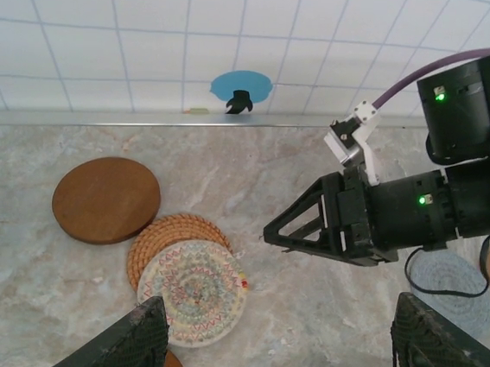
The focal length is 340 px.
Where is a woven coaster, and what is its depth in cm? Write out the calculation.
Position in the image: (199, 278)
Opposite edges: (163, 249), (226, 334)
Size in pixels = √((226 − 163)² + (334 − 249)²) = 106 px
Real size ≈ 10.7 cm
Depth = focal length × real size ÷ size in pixels = 340 × 10.7 ÷ 106 = 34.3 cm
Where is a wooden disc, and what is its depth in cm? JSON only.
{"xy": [106, 199], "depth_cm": 36.9}
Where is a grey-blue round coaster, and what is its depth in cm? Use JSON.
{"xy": [441, 269], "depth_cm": 41.5}
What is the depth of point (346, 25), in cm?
44.3
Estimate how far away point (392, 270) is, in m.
0.405
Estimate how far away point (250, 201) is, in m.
0.420
